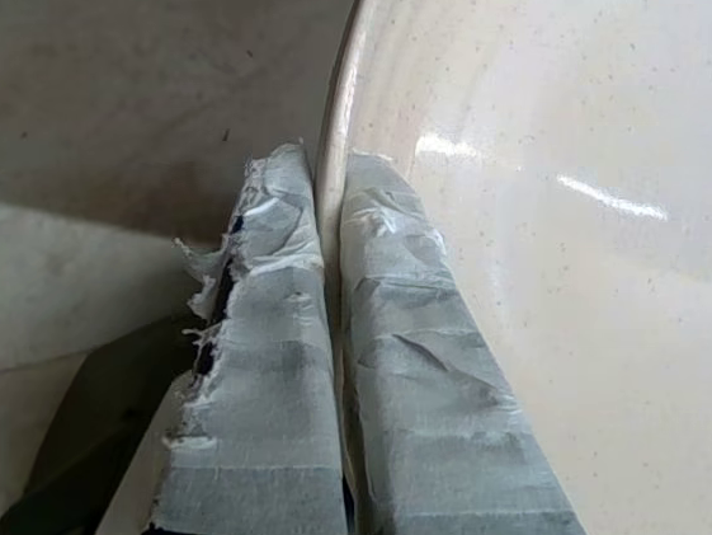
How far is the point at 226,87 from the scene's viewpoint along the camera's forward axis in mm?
672

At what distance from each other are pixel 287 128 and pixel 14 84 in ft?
0.750

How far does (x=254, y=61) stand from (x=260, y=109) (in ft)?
0.134

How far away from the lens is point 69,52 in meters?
0.611

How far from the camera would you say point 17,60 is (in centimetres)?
59.6

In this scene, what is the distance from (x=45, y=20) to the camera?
59.7 centimetres

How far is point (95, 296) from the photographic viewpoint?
2.187 feet

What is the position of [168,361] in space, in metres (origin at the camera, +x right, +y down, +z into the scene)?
(-0.116, 0.058, 0.495)

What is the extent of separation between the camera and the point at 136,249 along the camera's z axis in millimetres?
673

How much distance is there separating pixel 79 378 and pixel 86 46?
258 mm

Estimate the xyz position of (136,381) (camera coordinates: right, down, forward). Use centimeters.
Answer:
(-13.6, 7.1, 49.7)

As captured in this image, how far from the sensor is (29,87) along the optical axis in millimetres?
605

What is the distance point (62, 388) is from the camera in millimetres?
671

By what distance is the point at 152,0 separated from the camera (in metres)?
0.629

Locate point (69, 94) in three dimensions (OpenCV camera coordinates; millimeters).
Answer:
(-226, -135, 618)

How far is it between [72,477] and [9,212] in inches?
9.72
